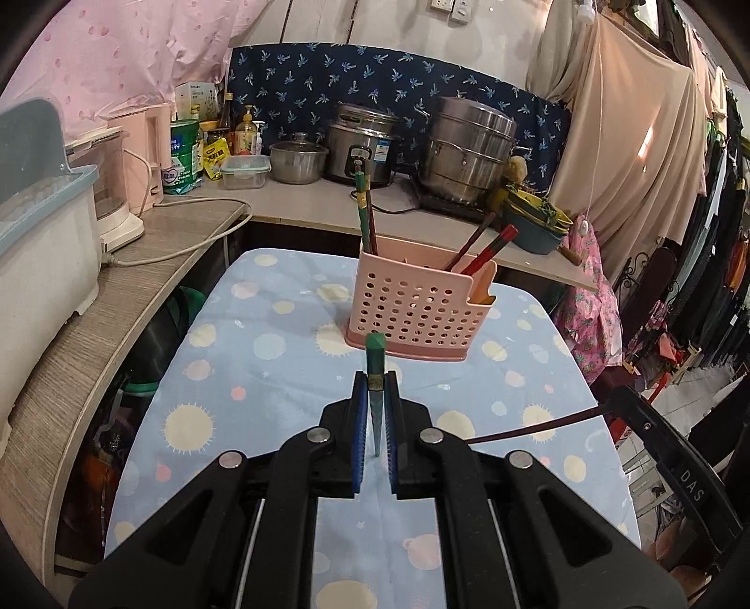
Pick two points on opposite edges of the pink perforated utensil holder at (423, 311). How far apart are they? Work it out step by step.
Physical size ≈ 15.9 cm
Edge pixels: (410, 358), (432, 246)
Apparent size = sqrt((432 - 410)^2 + (358 - 246)^2) = 114 px
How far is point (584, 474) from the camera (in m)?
0.272
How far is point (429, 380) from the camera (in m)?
0.379
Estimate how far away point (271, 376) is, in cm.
33.5
